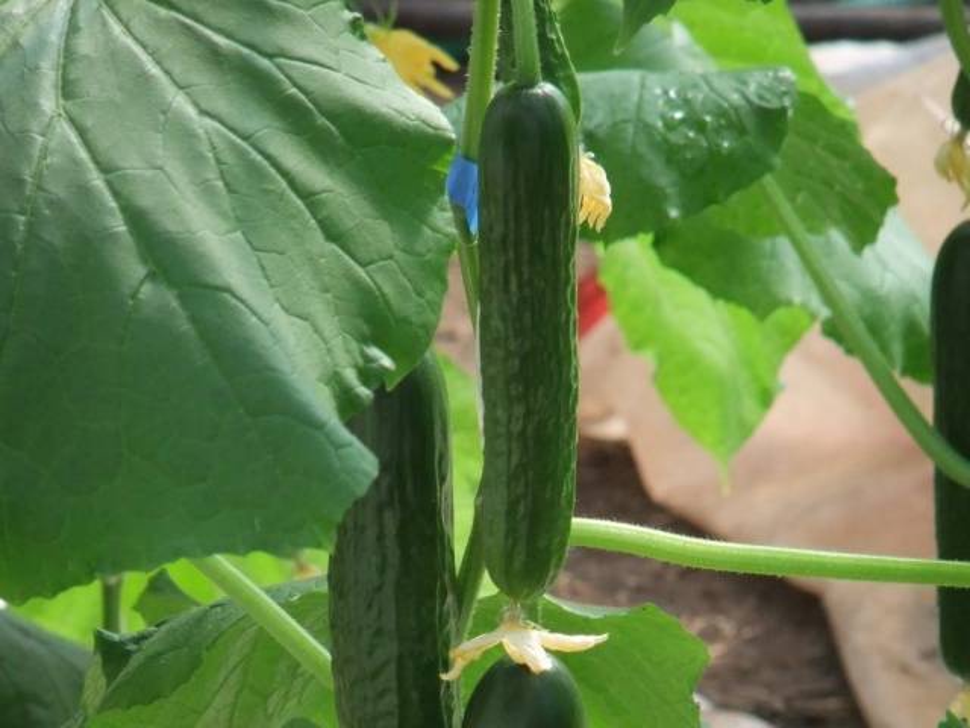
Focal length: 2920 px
The green cucumber seen at <529, 332> is roughly 2.9 centimetres across.
Tip to tip, the yellow flower seen at <520, 645> measures about 4.9 centimetres.
The estimate for the length of the green cucumber seen at <529, 332> is 15.7 centimetres.
